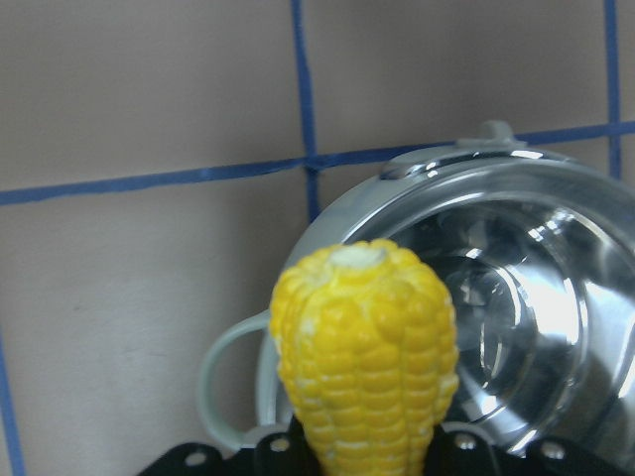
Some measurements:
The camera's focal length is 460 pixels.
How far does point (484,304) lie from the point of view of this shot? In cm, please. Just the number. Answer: 32.0
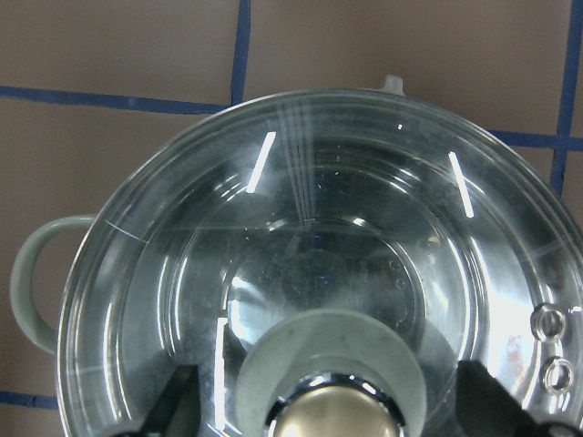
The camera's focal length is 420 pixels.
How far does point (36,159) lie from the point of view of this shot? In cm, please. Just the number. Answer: 32.4
